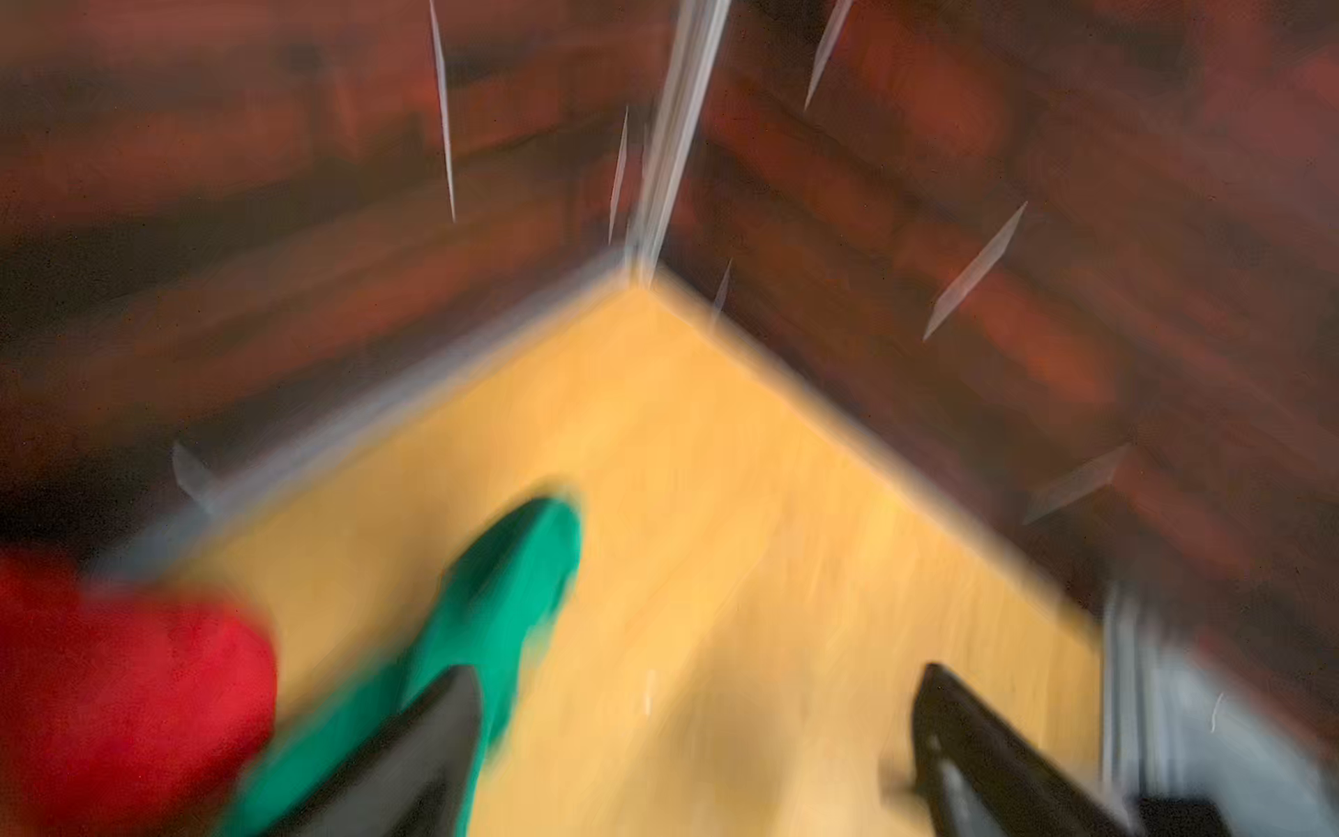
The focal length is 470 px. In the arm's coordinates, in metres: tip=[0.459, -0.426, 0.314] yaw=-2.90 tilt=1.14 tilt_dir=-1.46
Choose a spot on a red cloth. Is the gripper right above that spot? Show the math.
Red cloth: pixel (137, 684)
Spot straight below the gripper: (554, 772)
Gap right in the image: about -0.207 m
Gap up in the image: about 0.028 m
Image right, in the arm's axes = (cos(yaw), sin(yaw)) = (cos(-2.90), sin(-2.90)) = (-0.971, -0.239)
Image up, in the arm's axes = (-sin(yaw), cos(yaw)) = (0.239, -0.971)
Move = gap right * image right + gap up * image up = -0.207 * (-0.971, -0.239) + 0.028 * (0.239, -0.971) = (0.208, 0.022) m
Target = tip + move = (0.459, -0.426) + (0.208, 0.022) = (0.667, -0.404) m
Length of the move = sqrt(0.208^2 + 0.022^2) = 0.209 m
Lined up (within 0.02 m)? 0.209 >= 0.02, so no
